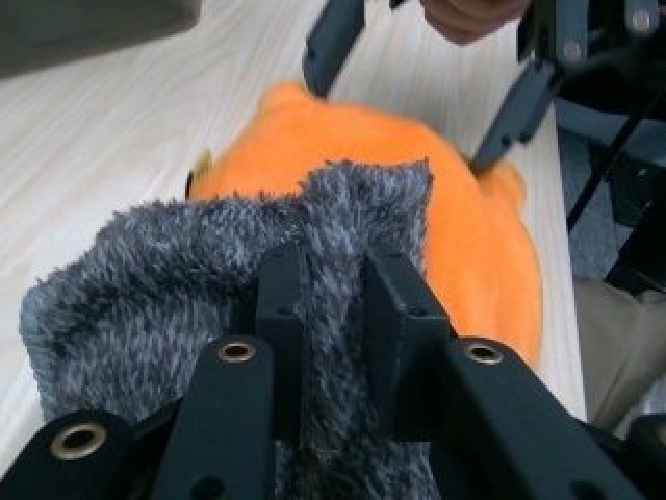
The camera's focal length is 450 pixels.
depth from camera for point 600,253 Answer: 120.6 cm
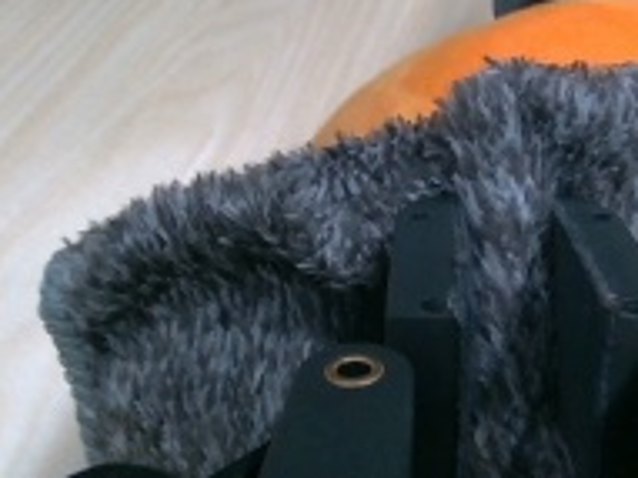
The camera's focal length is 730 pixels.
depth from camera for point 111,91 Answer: 27.4 cm
